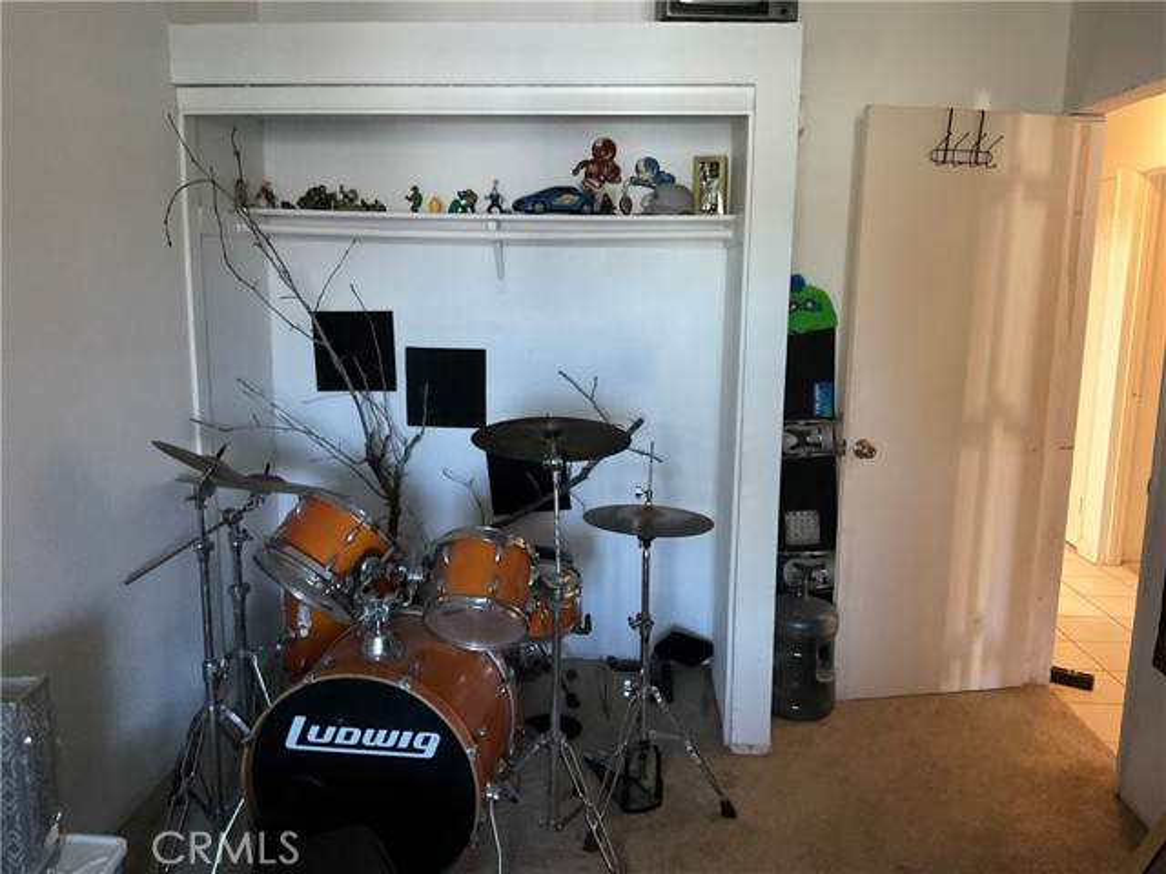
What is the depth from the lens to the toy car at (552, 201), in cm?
336.4
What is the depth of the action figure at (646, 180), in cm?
335.8
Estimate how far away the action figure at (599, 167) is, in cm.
337.3
